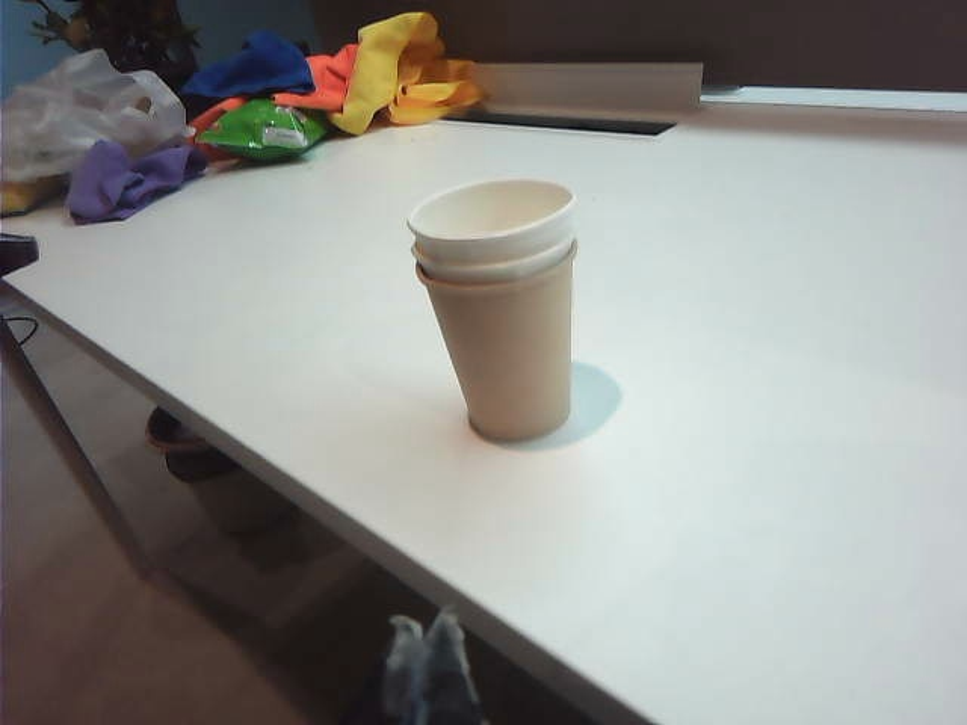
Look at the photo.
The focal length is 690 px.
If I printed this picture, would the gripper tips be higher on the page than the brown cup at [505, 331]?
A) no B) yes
A
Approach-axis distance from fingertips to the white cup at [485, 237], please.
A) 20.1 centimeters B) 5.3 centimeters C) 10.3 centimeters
A
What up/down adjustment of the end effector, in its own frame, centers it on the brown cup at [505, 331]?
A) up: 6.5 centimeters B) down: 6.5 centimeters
B
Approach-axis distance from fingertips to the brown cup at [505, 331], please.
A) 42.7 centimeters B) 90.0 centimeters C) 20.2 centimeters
C
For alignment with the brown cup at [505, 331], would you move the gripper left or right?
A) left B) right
B
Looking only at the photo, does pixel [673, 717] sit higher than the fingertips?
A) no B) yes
A
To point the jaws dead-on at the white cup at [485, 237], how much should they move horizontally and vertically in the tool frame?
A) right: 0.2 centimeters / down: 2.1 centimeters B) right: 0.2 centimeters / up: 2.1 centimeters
A
